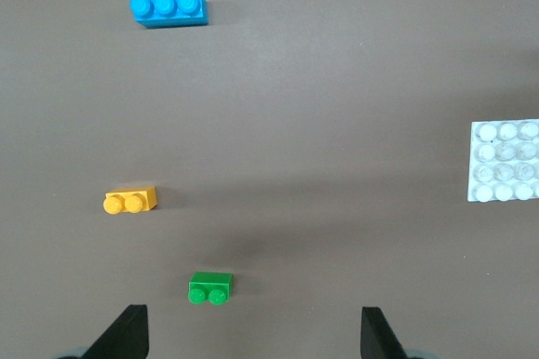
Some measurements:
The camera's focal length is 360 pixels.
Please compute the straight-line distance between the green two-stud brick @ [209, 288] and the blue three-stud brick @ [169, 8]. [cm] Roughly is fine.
41cm
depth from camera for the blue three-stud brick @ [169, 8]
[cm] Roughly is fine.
48cm
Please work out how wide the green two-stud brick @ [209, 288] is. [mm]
67mm
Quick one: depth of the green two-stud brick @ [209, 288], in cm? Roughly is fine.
56cm
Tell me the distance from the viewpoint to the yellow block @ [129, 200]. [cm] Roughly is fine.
53cm
